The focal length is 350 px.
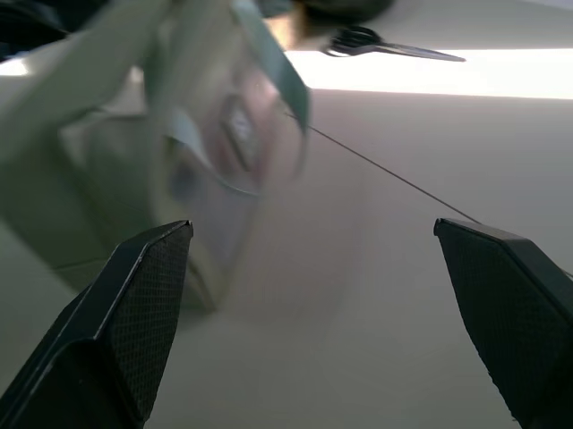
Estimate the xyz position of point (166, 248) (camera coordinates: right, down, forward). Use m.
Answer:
(-0.027, 0.008, 0.083)

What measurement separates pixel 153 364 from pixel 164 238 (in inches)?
1.07

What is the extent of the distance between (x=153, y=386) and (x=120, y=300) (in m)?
0.02

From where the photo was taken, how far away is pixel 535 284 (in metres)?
0.06

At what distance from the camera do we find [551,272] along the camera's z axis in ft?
0.22

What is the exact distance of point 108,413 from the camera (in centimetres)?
6.1

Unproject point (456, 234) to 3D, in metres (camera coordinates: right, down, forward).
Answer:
(0.046, 0.005, 0.092)

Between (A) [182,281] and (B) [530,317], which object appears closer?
(B) [530,317]

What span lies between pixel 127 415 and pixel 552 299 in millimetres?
78

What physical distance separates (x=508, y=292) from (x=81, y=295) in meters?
0.08

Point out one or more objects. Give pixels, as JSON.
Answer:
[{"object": "pouch", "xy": [134, 134]}]

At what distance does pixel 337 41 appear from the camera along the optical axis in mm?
471

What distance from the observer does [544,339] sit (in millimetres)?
61

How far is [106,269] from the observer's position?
0.07m

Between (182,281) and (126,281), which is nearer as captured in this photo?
(126,281)

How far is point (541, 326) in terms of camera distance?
0.06 metres

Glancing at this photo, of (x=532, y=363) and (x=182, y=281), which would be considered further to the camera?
(x=182, y=281)

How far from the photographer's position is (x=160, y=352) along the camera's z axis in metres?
0.08
